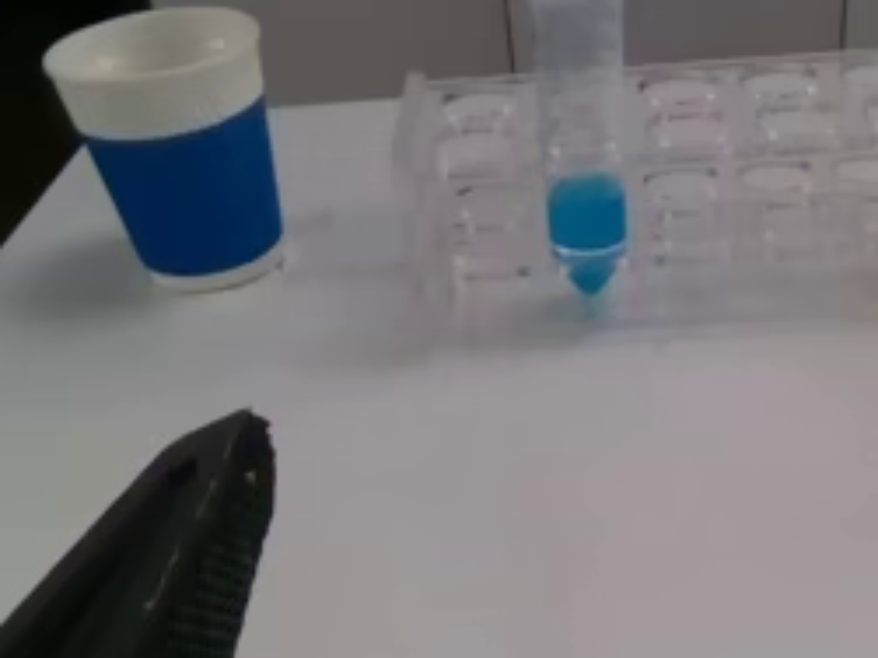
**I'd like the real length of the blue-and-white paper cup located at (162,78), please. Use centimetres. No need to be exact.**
11cm.

